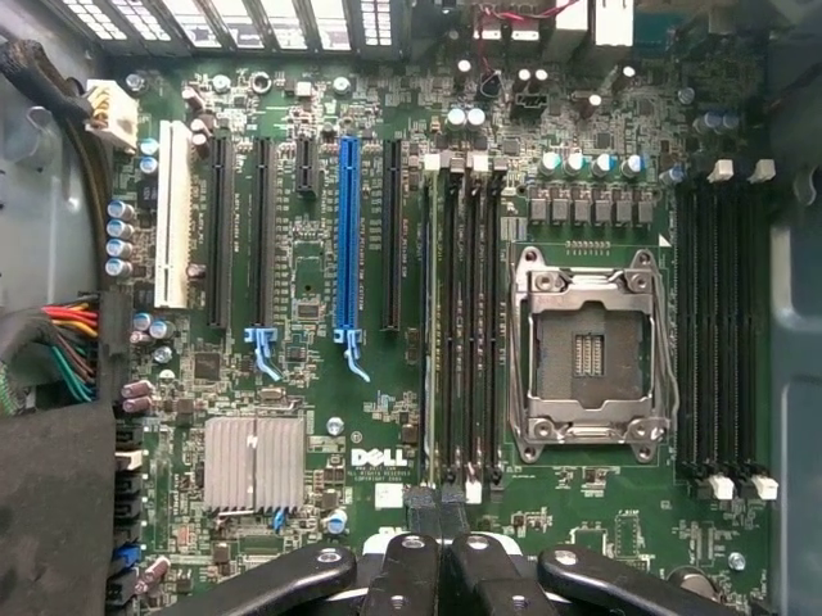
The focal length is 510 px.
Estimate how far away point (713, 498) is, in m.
0.245
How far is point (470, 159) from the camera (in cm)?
24.2
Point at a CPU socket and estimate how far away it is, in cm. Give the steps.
Position in the image: (592, 381)
Opposite edges: (592, 268), (592, 444)
Apparent size = 444 - 268 = 176 px
Actual size: about 8.4 cm
Distance from the camera = focal length * actual size / apparent size = 510 * 8.4 / 176 = 24.3 cm
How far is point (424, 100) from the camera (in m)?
0.249
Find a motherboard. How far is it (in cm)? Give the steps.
Position in the image: (429, 275)
Opposite edges: (132, 333), (765, 324)
Apparent size = sqrt((765 - 132)^2 + (333 - 324)^2) = 633 px
Actual size: about 30.3 cm
Distance from the camera = focal length * actual size / apparent size = 510 * 30.3 / 633 = 24.4 cm
